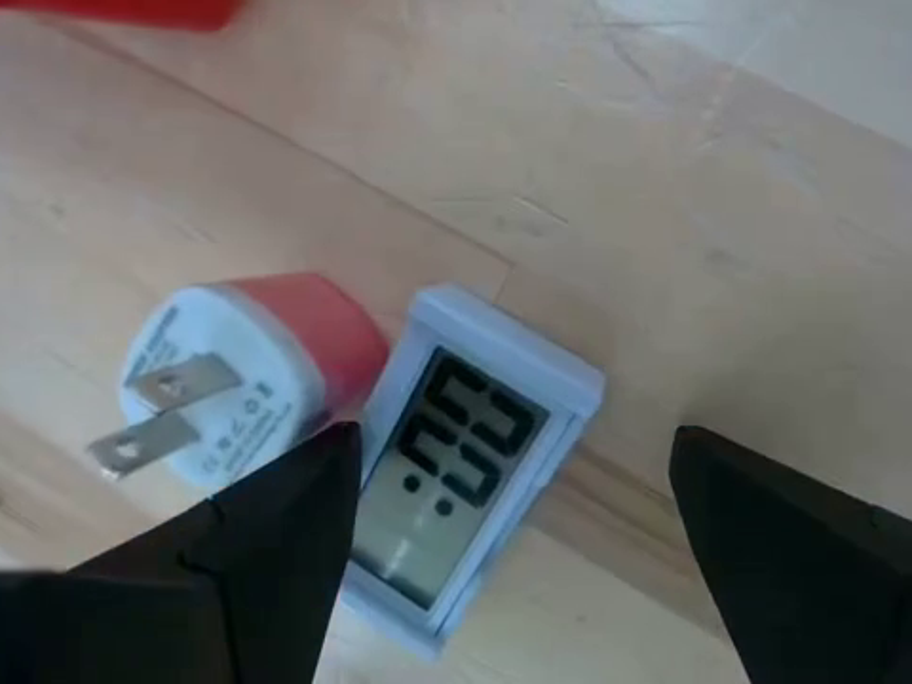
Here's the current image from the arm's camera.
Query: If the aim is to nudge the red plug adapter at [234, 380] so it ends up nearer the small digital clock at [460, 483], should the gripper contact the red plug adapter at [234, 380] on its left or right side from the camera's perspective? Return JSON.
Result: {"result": "left"}
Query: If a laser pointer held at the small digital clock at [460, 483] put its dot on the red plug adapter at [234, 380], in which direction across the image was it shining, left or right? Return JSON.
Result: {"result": "left"}
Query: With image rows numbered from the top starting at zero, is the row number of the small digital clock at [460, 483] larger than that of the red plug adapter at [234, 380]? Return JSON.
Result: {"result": "yes"}
